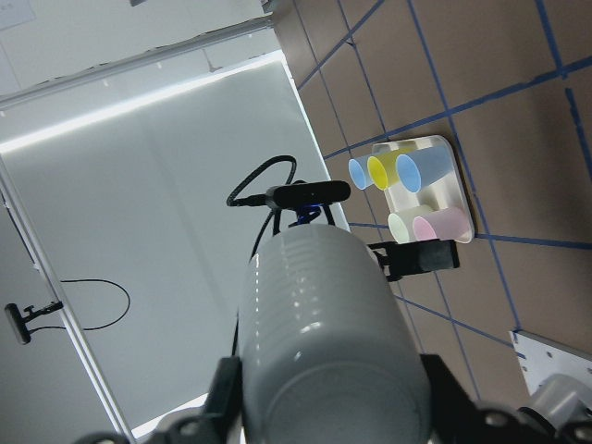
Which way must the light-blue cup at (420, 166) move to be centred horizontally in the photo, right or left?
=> left
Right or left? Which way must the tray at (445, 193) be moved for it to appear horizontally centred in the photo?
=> left
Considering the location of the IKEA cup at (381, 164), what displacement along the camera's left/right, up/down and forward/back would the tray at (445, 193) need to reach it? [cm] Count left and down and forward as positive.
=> [+12.2, -6.3, +2.8]
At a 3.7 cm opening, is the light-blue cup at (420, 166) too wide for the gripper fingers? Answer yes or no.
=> Yes
